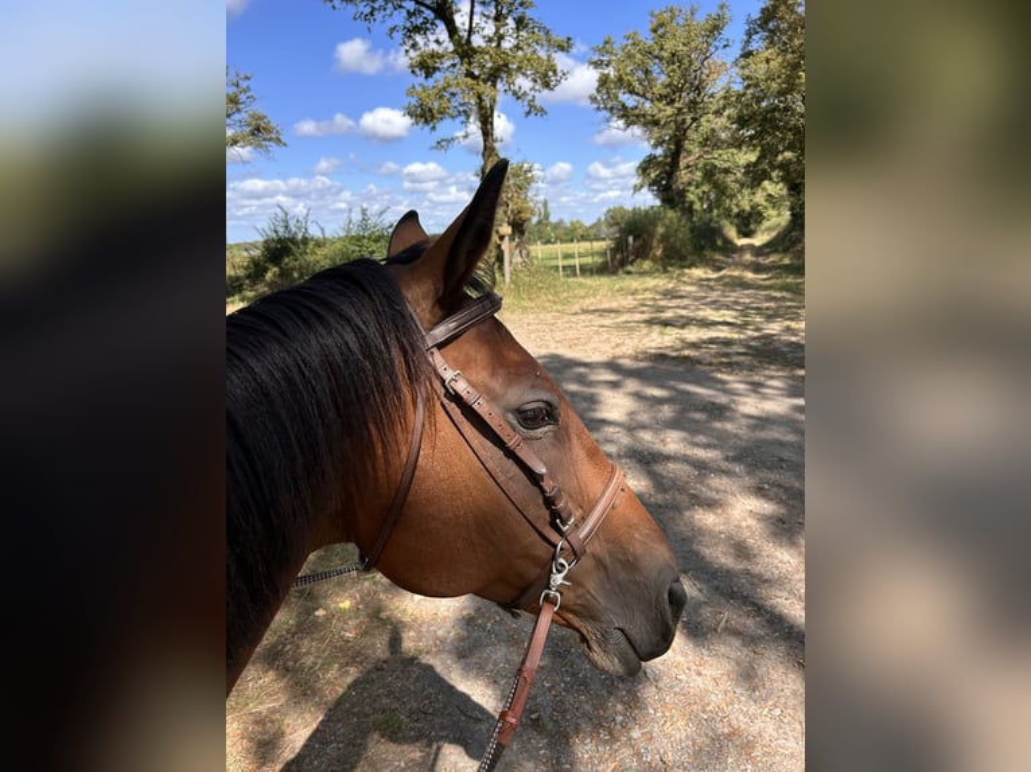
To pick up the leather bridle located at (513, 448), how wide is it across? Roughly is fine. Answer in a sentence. The breadth of the leather bridle located at (513, 448) is about 272 mm.
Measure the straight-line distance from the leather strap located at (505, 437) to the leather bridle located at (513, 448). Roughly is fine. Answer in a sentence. The distance from the leather strap located at (505, 437) to the leather bridle located at (513, 448) is 21 mm.
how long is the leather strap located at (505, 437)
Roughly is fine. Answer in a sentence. The longest side of the leather strap located at (505, 437) is approximately 300 mm.
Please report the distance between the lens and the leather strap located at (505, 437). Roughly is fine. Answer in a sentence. In this image, the depth of the leather strap located at (505, 437) is roughly 940 mm.
